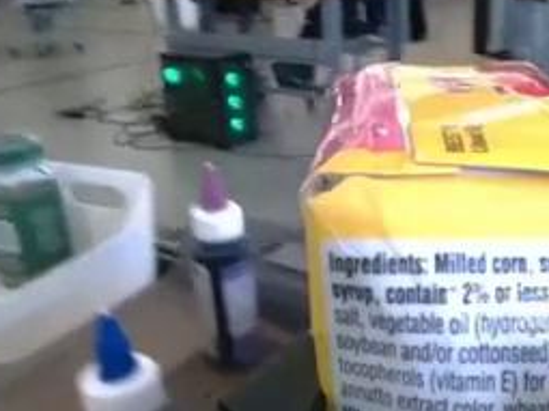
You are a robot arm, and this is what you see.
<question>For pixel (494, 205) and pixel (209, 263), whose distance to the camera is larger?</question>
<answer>pixel (209, 263)</answer>
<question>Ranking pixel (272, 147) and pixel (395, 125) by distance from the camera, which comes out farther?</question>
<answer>pixel (272, 147)</answer>
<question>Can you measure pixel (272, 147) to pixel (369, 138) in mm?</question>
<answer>3768</answer>
